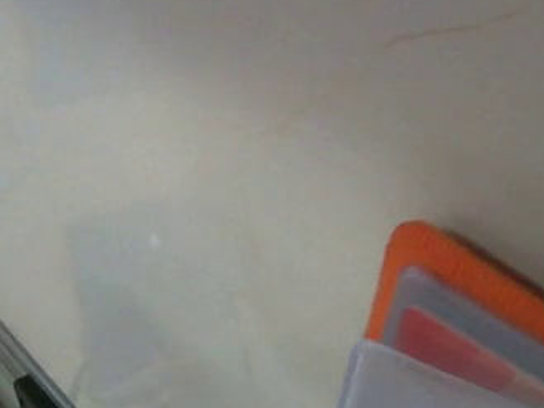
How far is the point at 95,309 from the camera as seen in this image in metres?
0.291

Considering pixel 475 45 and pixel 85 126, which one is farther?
pixel 85 126

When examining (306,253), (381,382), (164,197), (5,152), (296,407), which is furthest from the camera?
(5,152)

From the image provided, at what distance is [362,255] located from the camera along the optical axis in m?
0.138

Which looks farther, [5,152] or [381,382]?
[5,152]

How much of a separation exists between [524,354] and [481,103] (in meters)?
0.042

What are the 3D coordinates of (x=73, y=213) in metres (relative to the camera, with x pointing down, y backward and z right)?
(0.004, -0.270, -0.078)

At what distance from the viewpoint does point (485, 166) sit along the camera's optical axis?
0.106m

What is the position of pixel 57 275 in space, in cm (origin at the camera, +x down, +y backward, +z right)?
(3.4, -31.7, -10.0)

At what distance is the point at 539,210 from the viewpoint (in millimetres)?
100

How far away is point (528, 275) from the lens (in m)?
0.106

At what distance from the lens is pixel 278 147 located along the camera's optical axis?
0.150 meters

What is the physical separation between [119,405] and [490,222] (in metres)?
0.249

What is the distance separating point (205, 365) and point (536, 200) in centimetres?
14.8

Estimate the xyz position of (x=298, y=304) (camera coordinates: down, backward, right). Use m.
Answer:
(0.026, -0.164, 0.007)

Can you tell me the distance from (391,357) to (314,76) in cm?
5.8

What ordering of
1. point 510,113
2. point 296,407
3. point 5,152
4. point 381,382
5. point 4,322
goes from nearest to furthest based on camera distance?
1. point 510,113
2. point 381,382
3. point 296,407
4. point 5,152
5. point 4,322

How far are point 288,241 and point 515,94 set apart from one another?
7.4 cm

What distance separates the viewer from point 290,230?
15.7 cm

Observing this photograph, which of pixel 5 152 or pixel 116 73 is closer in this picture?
pixel 116 73

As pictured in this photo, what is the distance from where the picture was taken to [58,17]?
22.0 cm

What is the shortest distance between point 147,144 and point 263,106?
61 mm

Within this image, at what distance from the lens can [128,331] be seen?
267mm
